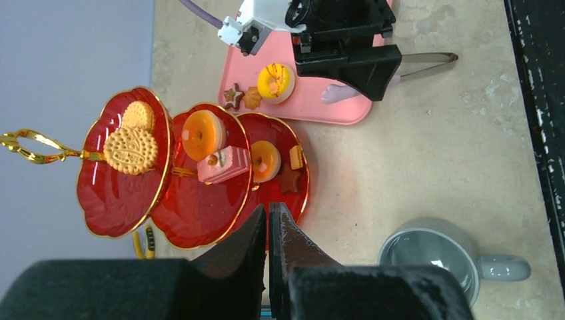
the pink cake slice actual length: 7 centimeters
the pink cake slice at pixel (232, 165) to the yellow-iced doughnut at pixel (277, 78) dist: 20 centimeters
